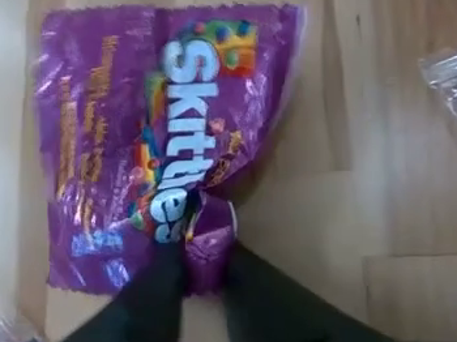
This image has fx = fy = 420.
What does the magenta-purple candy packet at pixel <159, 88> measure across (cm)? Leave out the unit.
5.7
